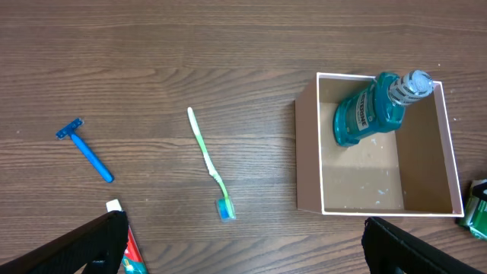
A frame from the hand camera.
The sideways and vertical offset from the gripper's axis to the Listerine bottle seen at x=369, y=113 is 16.0 cm right and 3.8 cm down.
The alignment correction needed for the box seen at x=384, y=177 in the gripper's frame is 23.7 cm right and 17.1 cm down.
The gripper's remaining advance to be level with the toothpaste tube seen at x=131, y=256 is 16.1 cm.
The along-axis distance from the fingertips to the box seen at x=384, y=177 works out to 27.3 cm.
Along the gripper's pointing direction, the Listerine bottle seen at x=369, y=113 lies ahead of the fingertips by 22.5 cm.
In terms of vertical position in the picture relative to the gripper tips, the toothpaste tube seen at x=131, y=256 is further down.
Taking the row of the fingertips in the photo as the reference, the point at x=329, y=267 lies below it.
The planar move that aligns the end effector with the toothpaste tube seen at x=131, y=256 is 15.6 cm left and 22.4 cm down.
